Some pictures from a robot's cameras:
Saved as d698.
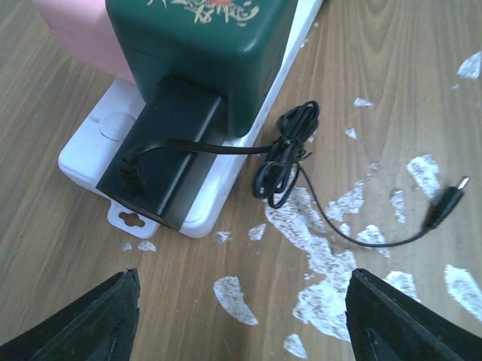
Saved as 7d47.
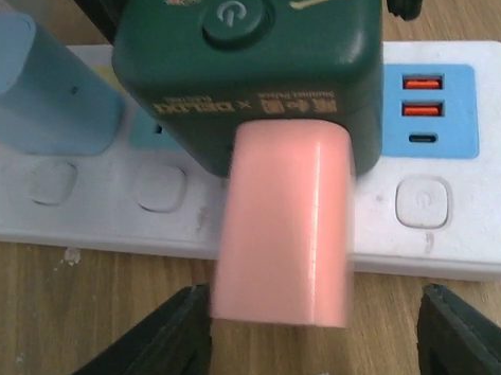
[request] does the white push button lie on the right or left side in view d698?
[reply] left
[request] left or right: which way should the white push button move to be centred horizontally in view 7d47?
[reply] left
